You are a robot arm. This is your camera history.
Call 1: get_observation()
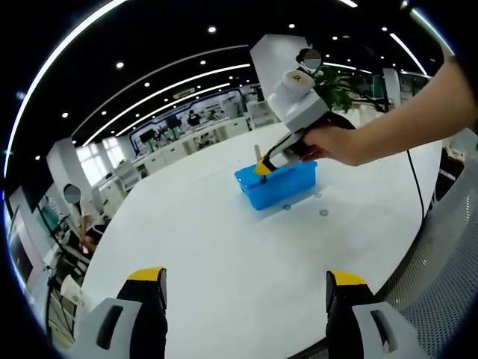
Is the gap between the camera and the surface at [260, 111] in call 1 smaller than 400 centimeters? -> yep
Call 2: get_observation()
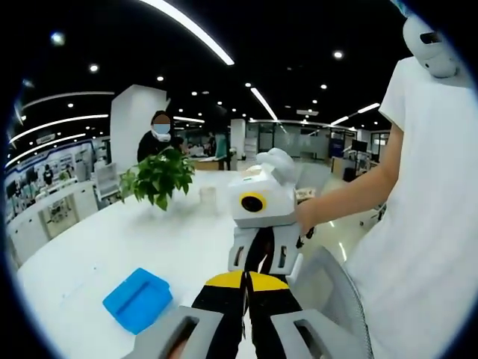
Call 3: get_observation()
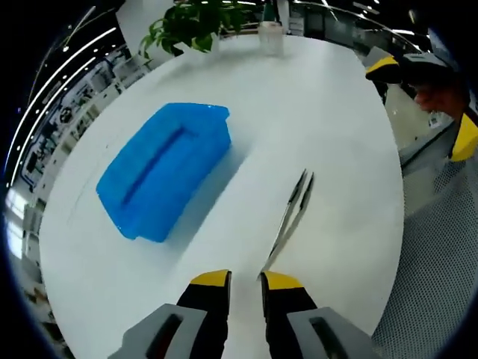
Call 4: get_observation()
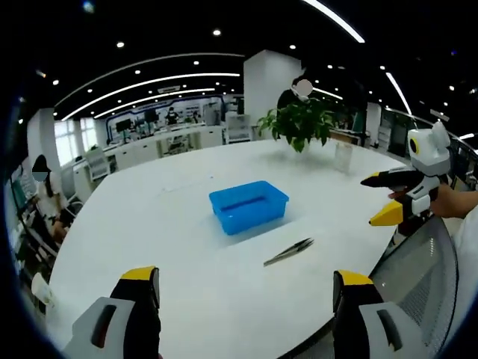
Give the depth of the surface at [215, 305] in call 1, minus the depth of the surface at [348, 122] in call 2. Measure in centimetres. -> -428 centimeters
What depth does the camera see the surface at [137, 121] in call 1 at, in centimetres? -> roughly 417 centimeters
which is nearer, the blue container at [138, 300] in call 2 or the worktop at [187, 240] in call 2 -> the blue container
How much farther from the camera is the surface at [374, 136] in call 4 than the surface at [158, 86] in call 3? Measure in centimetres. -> 359 centimeters
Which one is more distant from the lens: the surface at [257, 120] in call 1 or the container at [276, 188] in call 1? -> the surface at [257, 120] in call 1
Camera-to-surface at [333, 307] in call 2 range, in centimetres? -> roughly 20 centimeters
